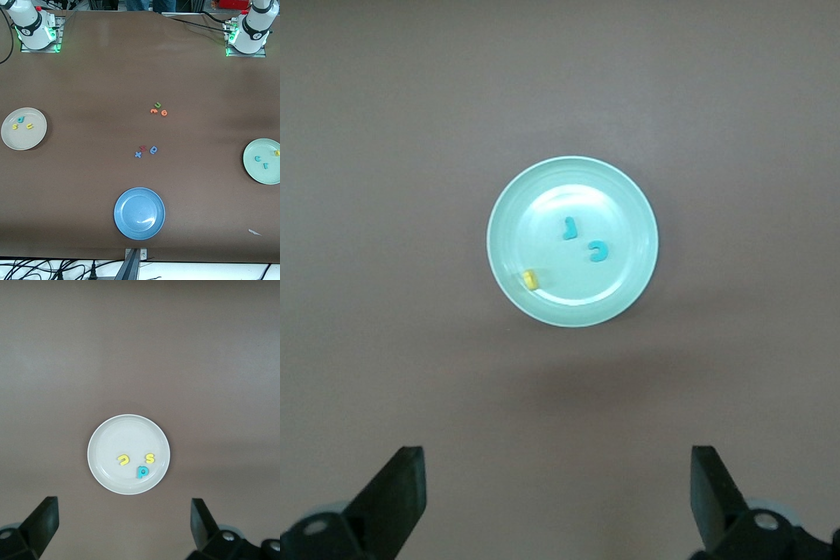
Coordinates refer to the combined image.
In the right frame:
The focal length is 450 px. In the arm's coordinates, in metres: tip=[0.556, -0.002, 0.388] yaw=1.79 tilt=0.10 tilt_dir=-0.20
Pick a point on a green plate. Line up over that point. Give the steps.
Green plate: pixel (561, 187)
Going straight down, the gripper lands at: (592, 280)
Offset right in the image ≈ -0.036 m
Offset up in the image ≈ 0.110 m
Image right, in the arm's axes = (cos(yaw), sin(yaw)) = (cos(1.79), sin(1.79)) = (-0.217, 0.976)
Image up, in the arm's axes = (-sin(yaw), cos(yaw)) = (-0.976, -0.217)
Move = offset right · image right + offset up · image up = -0.036 · (-0.217, 0.976) + 0.110 · (-0.976, -0.217) = (-0.100, -0.059) m
New position = tip + move = (0.556, -0.002) + (-0.100, -0.059) = (0.456, -0.061) m
Distance to move = √((-0.100)² + (-0.059)²) = 0.116 m
Lined up before the move (within 0.02 m)? 0.116 ≥ 0.02, so no
